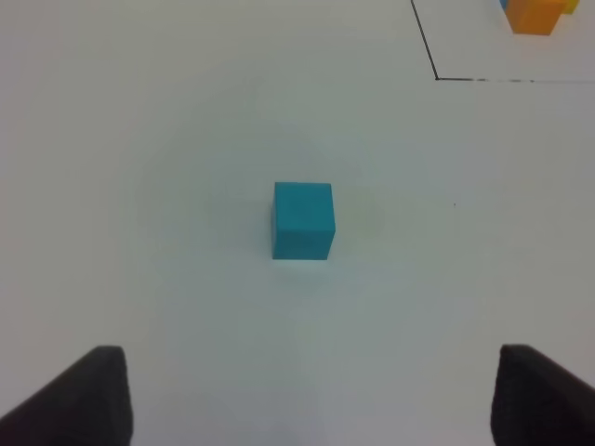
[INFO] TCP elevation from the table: 22.4 cm.
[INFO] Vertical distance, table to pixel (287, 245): 2.0 cm.
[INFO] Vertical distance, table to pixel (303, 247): 1.8 cm.
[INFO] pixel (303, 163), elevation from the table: 0.0 cm.
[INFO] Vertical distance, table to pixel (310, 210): 4.0 cm.
